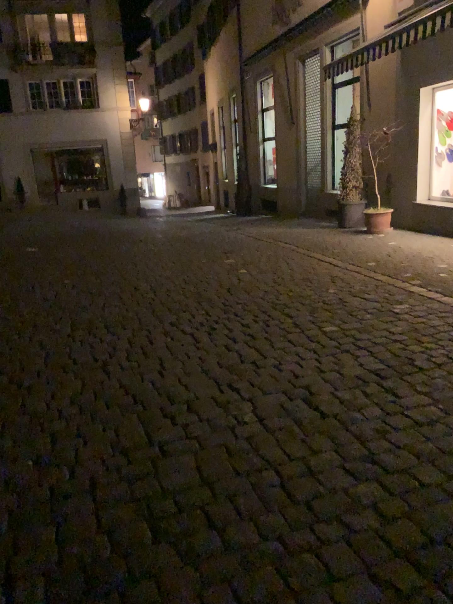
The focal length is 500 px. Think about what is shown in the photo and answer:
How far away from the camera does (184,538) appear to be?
1.81 metres

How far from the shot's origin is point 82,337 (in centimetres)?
403

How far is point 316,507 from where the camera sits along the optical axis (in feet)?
6.30

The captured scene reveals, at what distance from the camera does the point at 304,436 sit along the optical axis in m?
2.44

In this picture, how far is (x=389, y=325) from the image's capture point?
3996 mm

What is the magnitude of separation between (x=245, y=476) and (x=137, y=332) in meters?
2.15

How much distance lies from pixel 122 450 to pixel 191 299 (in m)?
2.63

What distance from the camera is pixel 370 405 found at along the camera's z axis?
2.70 meters

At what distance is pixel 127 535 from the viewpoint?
184cm

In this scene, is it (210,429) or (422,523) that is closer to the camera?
(422,523)

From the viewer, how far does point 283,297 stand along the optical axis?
4906 mm

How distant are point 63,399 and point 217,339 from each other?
1.27 metres

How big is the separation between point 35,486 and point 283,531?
42.7 inches

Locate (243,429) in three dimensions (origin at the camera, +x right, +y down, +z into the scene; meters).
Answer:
(0.09, 0.68, 2.55)

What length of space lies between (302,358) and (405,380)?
699 millimetres

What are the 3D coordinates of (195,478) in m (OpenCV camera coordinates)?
(-0.13, 0.79, 2.15)

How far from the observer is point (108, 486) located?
7.02 feet

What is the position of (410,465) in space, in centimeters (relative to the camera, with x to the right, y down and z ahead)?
(80, 73, 218)

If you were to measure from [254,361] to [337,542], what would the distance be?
173 cm

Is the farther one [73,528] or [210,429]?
[210,429]
